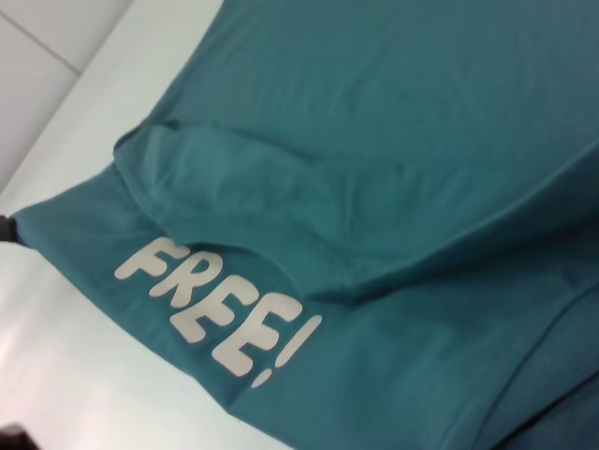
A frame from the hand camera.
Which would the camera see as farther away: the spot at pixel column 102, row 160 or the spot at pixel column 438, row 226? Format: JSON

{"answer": "spot at pixel column 102, row 160"}

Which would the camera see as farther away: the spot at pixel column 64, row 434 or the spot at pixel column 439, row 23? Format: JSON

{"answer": "spot at pixel column 64, row 434"}

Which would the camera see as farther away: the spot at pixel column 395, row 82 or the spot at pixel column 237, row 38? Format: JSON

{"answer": "spot at pixel column 237, row 38"}

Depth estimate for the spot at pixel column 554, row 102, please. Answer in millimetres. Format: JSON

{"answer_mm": 290}

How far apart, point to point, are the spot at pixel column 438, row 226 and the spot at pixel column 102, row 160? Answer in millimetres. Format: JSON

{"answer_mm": 483}

